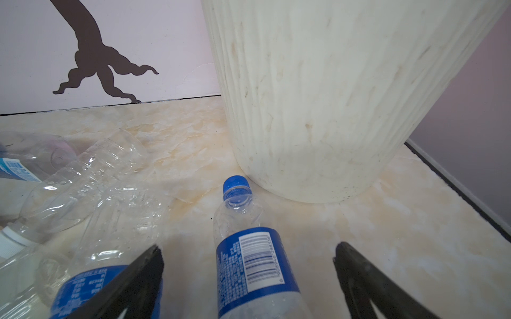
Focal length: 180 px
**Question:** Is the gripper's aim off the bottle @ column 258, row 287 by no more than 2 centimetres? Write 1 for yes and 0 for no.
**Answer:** 0

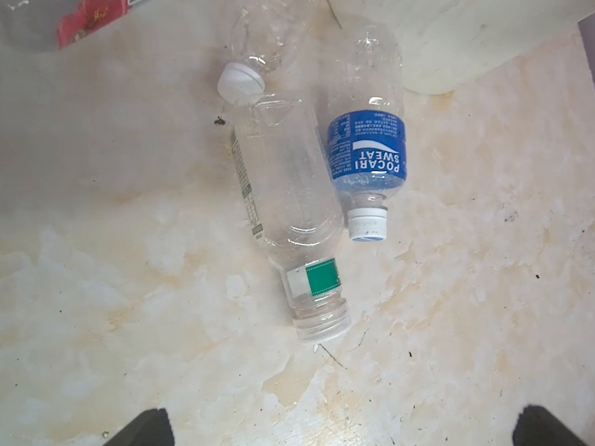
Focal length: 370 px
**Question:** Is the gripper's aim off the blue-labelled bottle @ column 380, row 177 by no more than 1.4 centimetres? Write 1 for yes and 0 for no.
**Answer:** 0

